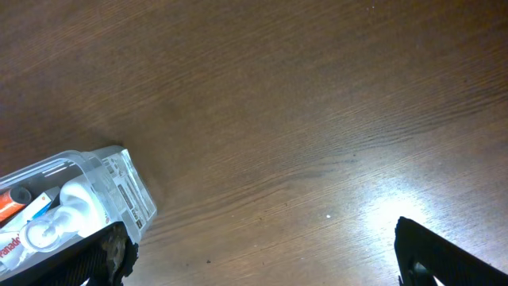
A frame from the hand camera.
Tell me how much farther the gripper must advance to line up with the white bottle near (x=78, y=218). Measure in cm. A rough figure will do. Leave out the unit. 12
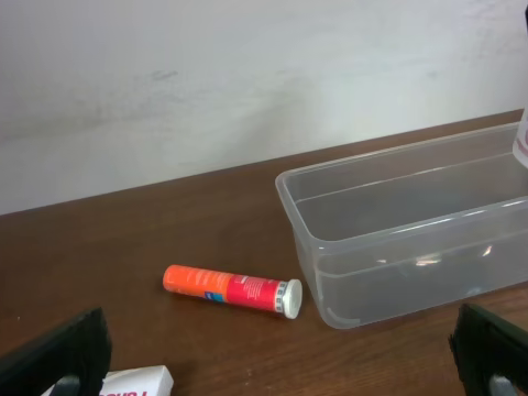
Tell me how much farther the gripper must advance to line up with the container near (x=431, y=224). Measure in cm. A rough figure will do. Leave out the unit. 16
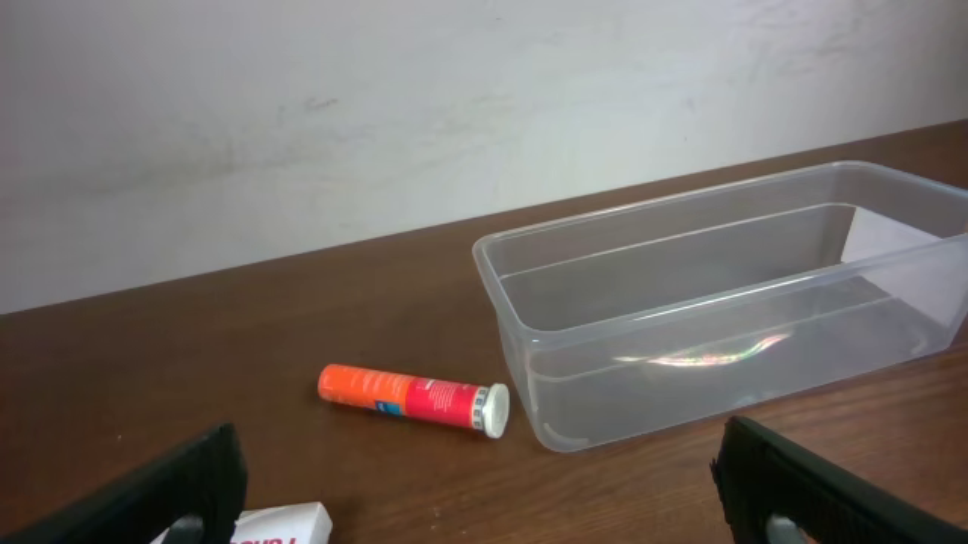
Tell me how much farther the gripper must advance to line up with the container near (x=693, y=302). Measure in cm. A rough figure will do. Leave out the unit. 16
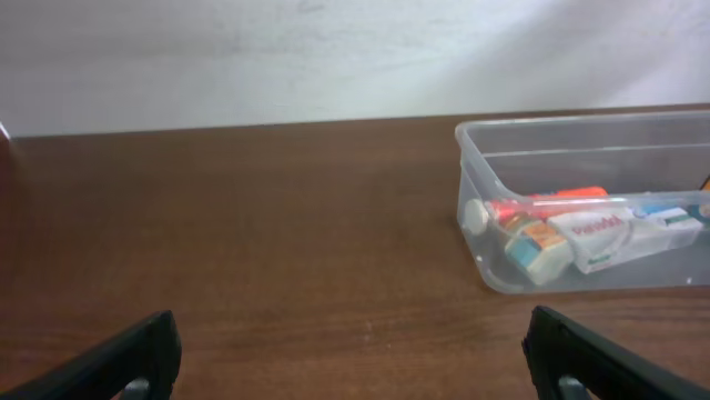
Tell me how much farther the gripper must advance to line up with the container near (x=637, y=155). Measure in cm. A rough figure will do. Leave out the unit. 26
